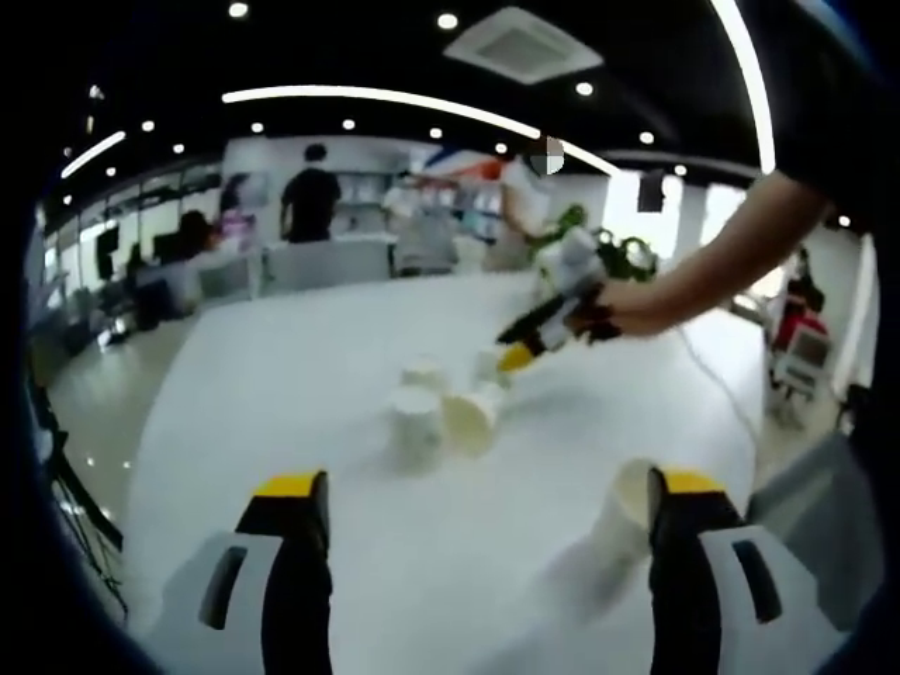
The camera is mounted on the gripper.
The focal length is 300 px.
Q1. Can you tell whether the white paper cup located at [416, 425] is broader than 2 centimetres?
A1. Yep.

